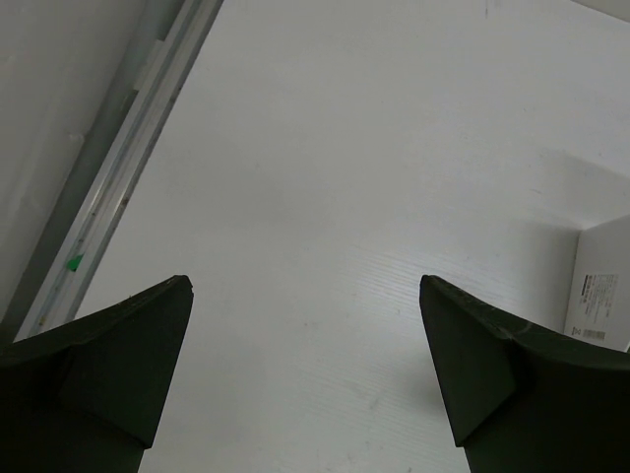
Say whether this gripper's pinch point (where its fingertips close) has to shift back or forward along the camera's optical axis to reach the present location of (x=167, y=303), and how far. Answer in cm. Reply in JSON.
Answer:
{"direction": "back", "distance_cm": 2.0}

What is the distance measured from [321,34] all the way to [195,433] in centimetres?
42.9

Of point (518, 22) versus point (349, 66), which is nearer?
point (349, 66)

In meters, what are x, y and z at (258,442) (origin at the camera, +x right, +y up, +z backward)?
(-0.052, -0.176, -0.336)

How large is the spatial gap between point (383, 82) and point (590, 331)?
0.327 m

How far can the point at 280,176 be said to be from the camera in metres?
0.393

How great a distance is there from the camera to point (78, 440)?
0.268 feet

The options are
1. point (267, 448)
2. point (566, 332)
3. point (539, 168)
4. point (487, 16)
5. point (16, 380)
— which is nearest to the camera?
point (16, 380)

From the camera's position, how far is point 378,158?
0.409 m

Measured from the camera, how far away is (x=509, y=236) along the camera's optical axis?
406 millimetres

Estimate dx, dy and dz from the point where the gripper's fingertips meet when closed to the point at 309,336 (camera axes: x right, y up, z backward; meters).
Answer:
(-0.002, -0.072, -0.212)

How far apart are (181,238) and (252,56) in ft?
0.706

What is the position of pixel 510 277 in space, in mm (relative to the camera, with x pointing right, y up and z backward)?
(199, -36, -396)

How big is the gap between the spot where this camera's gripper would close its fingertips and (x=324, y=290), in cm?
22.5

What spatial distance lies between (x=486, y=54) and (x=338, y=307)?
1.144 ft

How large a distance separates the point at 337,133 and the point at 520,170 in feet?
0.682

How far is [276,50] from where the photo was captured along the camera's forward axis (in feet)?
1.394

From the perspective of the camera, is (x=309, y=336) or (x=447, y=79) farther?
(x=447, y=79)

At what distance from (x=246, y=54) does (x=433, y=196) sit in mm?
255

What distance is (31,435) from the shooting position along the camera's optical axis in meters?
0.069

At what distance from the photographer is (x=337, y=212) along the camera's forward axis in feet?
1.282

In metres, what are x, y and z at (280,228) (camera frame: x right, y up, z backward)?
(-0.037, 0.014, -0.381)

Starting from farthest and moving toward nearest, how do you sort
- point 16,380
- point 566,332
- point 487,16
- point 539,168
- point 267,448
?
point 487,16 → point 539,168 → point 566,332 → point 267,448 → point 16,380

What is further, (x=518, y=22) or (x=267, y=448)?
(x=518, y=22)

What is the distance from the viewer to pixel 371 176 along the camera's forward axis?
40.4 centimetres

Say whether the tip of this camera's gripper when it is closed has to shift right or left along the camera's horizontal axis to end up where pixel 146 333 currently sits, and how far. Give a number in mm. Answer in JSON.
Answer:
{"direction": "left", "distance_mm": 45}

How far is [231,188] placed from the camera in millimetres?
385
